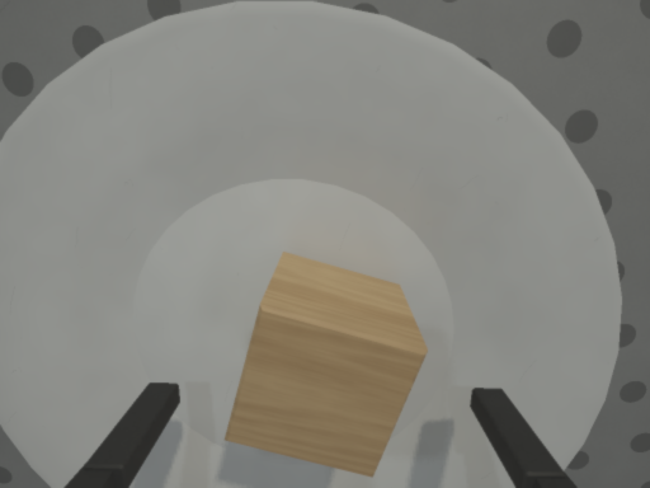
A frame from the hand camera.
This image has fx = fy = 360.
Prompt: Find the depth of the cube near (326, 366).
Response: 8.5 centimetres

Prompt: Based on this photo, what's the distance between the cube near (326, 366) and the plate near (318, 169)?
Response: 5.7 centimetres

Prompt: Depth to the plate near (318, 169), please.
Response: 11.0 centimetres

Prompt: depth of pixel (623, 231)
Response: 11.9 centimetres

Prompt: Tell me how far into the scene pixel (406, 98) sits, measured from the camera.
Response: 9.4 centimetres

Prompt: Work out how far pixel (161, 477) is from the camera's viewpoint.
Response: 13.9 centimetres

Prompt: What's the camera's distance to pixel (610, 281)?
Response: 10.2 centimetres

